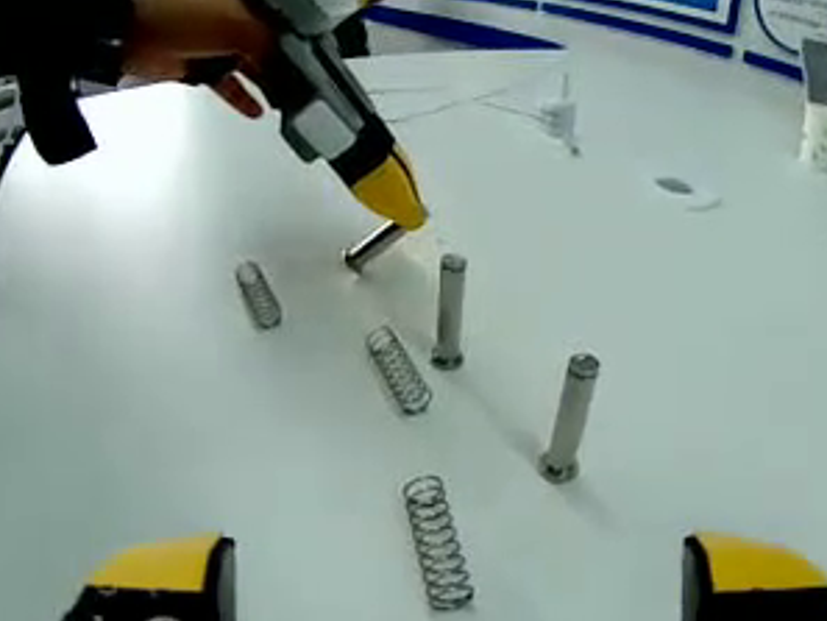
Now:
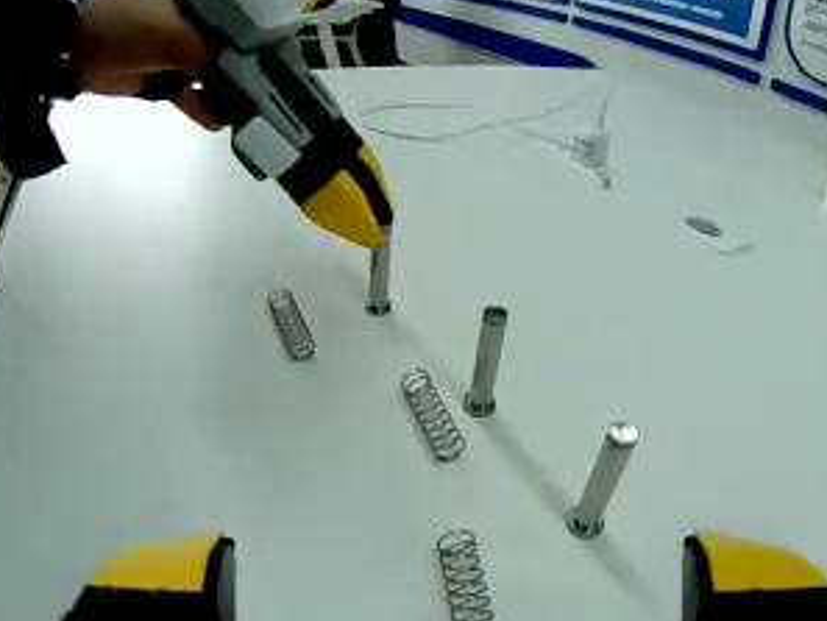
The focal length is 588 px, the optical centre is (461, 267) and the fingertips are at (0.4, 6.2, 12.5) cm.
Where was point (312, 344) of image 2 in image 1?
[279, 312]
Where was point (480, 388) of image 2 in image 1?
[446, 342]
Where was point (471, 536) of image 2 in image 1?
[439, 482]
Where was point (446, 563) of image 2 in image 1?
[414, 512]
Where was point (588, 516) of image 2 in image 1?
[561, 460]
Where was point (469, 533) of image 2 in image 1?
[436, 479]
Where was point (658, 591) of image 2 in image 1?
[631, 529]
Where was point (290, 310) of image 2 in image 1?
[258, 282]
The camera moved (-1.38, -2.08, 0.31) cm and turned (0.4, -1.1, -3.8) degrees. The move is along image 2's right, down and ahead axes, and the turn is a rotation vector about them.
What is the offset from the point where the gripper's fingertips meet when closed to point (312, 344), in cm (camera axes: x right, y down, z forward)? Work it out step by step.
Same point in image 1: (279, 312)
Lens distortion: small
Without the rotation = (279, 312) rotated by (-0.4, 1.1, 3.8) degrees = (289, 304)
Shift in y = 304 - 344 = -40 px
Pixels from centre = 304 - 267 = 37 px
Depth = (focal length · move down - pixels from centre · move ahead) / shift = (588 · (-2.08) - 37 · 0.31) / (-40) = (-1223.04 - 11.47) / (-40) = -1234.51 / (-40) = 30.9 cm
Right of the camera ≈ -8.0 cm
Down from the camera ≈ 4.1 cm
Offset = (right, down, depth) - fingertips = (-8.0, 4.1, 30.9) - (0.4, 6.2, 12.5) = (-8.4, -2.1, 18.4) cm
Between the fingers? no
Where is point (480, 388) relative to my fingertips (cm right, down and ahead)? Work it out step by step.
Same point in image 1: (446, 342)
Lens distortion: small
Without the rotation = (446, 342) rotated by (-0.4, 1.1, 3.8) degrees = (452, 345)
Shift in y = 345 - 388 = -43 px
Pixels from centre = 345 - 267 = 78 px
Depth = (focal length · move down - pixels from centre · move ahead) / shift = (588 · (-2.08) - 78 · 0.31) / (-43) = (-1223.04 - 24.18) / (-43) = -1247.22 / (-43) = 29.0 cm
Right of the camera = (x - centre x) · depth / focal length = (480 - 461) · 29.0 / 588 = 0.9 cm
Down from the camera = (y - centre y) · depth / focal length = (388 - 267) · 29.0 / 588 = 6.0 cm
Offset = (right, down, depth) - fingertips = (0.9, 6.0, 29.0) - (0.4, 6.2, 12.5) = (0.5, -0.2, 16.5) cm
Between the fingers? no
